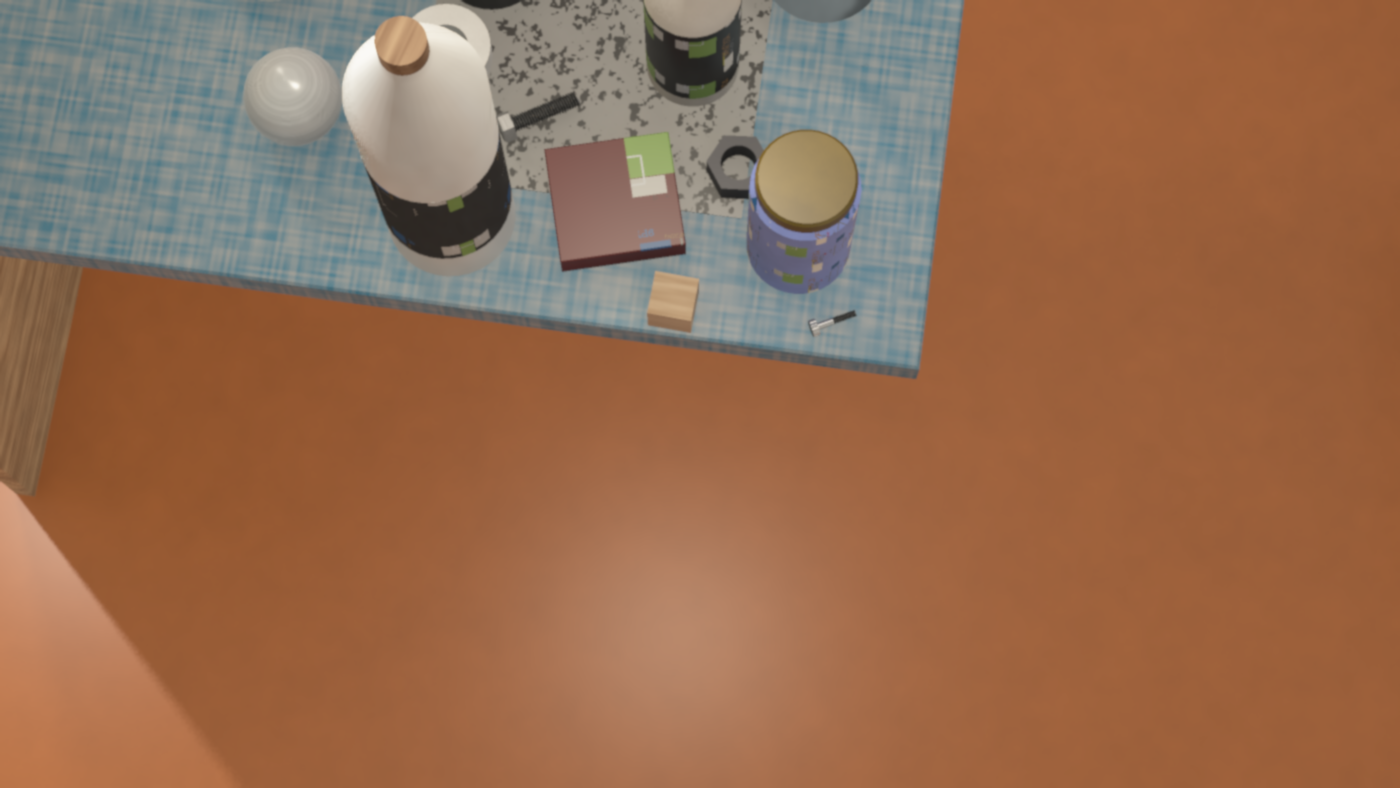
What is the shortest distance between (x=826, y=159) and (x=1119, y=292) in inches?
44.56

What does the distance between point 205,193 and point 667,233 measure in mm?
321

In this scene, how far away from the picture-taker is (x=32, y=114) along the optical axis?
175.4 cm

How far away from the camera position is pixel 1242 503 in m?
2.610

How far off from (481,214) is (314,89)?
16.0cm

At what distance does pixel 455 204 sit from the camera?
5.208 ft

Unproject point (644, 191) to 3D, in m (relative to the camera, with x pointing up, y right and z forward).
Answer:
(0.137, -0.038, 1.716)

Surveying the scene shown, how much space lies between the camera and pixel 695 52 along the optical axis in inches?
65.35

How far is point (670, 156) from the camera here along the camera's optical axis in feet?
5.650

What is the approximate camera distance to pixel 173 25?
1771mm

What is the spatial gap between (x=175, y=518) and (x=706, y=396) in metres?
0.562

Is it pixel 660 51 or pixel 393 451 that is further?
pixel 393 451

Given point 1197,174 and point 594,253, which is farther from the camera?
point 1197,174

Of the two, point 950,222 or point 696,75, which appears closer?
point 696,75

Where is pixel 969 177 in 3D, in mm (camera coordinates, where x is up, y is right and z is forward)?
(231, 288, 2698)

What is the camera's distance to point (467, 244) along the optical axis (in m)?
1.667

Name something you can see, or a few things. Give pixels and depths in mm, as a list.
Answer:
- nut (725, 152): 1729 mm
- jar (802, 211): 1587 mm

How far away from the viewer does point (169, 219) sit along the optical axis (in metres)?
1.735
